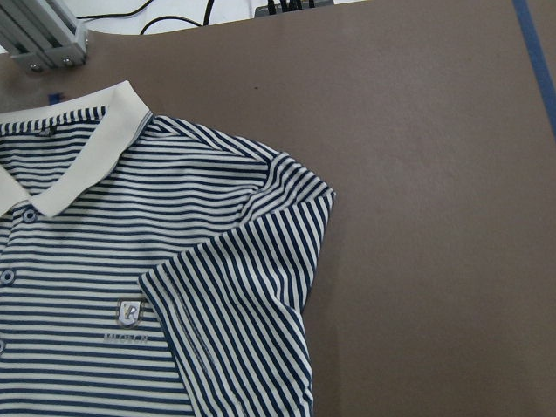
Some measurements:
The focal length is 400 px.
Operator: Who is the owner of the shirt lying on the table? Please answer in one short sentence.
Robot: The photo does not show who owns the shirt.
Operator: Along the viewing direction, how far away is the spot at pixel (190, 31) in millimeters? A rough figure will do.
Robot: About 371 mm.
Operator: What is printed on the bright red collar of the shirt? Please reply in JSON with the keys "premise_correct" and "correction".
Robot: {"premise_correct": false, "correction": "The collar of the shirt is not bright red; it is plain off-white."}
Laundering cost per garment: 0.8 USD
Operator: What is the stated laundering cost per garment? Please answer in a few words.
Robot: 0.8 USD
Operator: If you measured from the camera, would the aluminium post @ (41, 35) or the spot at pixel (491, 155) be closer?
Robot: The nearer one is the spot at pixel (491, 155).
Operator: quick check: the spot at pixel (147, 79) or the spot at pixel (116, 329) closer to cam?
Robot: That's the spot at pixel (116, 329).
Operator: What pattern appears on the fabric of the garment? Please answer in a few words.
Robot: Narrow dark and white stripes
